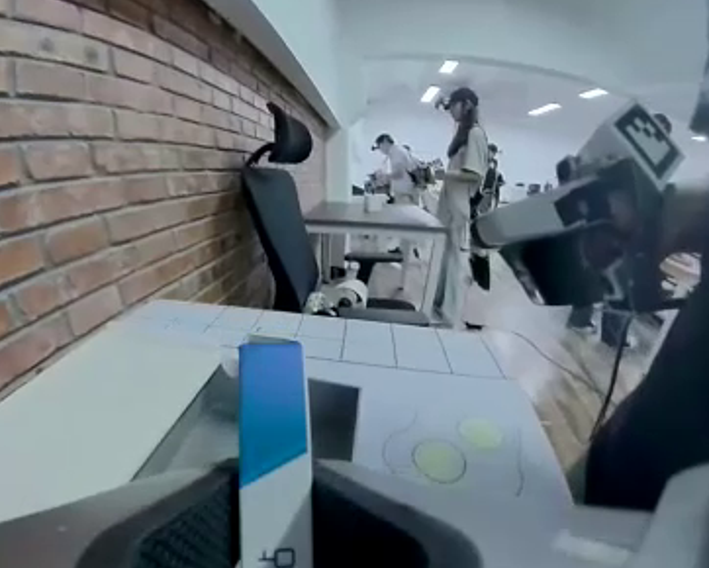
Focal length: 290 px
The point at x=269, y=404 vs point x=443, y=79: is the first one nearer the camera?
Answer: Yes
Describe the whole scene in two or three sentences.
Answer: A gripper holds a blue and white box above a white work surface marked with a grid of lines and two yellow-green circles. A brick wall runs along the left, with a black office chair and a table next to it. In the bright room beyond, people wearing caps are standing, and dark equipment with a black and white square marker is in view on the right.
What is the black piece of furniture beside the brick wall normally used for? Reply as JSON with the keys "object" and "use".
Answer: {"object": "office chair", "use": "sitting on"}
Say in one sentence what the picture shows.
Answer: The picture shows a gripper holding a blue and white box over a white table in a bright room with a brick wall and people standing in the background.
